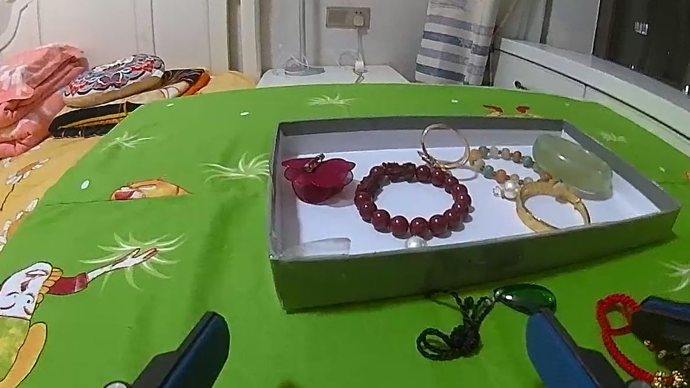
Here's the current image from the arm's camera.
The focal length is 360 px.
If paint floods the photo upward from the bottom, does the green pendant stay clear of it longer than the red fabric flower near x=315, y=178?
No
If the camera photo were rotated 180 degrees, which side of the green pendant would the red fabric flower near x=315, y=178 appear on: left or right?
Right
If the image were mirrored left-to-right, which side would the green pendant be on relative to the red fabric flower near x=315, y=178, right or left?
Left
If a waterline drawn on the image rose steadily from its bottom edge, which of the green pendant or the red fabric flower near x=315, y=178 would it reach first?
The green pendant
